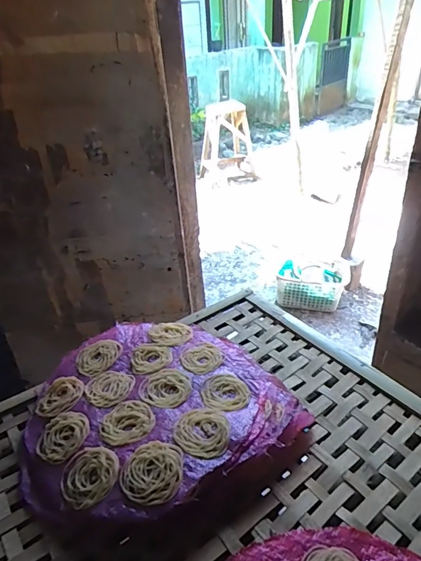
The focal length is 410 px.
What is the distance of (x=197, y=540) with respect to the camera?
1.534 feet

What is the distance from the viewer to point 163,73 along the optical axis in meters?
1.099

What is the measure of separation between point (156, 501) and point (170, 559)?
62 mm

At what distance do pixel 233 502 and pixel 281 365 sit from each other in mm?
266

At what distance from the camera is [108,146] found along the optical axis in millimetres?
1175

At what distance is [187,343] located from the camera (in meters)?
0.709

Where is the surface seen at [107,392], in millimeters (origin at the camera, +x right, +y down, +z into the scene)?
(-156, 170, 615)

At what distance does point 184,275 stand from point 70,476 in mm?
1006

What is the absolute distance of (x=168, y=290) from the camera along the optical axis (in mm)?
1453

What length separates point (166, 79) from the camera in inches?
44.11

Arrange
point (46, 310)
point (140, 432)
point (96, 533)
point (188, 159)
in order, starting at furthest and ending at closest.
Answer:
point (46, 310)
point (188, 159)
point (140, 432)
point (96, 533)

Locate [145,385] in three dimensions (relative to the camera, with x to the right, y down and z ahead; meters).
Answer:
(-0.099, 0.160, 0.618)

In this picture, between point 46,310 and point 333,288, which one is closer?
point 46,310

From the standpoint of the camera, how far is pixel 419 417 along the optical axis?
59.2 centimetres

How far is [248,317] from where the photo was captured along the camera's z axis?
824mm

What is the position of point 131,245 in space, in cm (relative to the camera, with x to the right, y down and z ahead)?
(-26.8, -11.8, 137.8)

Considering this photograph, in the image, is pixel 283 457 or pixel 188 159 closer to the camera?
pixel 283 457

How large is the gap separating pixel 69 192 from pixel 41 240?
7.46 inches

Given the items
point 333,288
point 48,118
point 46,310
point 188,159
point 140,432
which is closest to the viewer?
point 140,432

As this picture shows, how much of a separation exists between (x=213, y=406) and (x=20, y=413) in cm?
30.5

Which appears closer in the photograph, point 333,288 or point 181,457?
point 181,457

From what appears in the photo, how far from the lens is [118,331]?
2.391 feet

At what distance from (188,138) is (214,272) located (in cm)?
147.3
